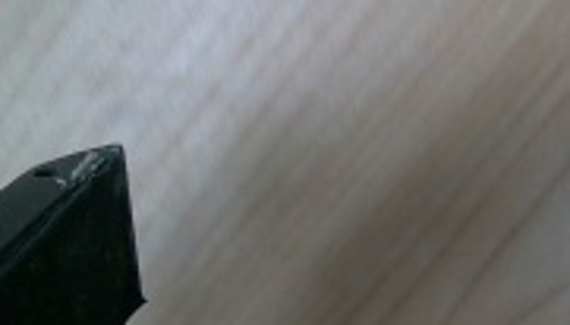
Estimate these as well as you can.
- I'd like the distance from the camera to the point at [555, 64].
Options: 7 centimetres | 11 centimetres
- 11 centimetres
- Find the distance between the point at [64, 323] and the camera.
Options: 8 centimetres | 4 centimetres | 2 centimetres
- 8 centimetres
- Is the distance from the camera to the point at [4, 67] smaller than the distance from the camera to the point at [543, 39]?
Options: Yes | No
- No
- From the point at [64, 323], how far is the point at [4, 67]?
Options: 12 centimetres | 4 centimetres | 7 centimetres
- 7 centimetres
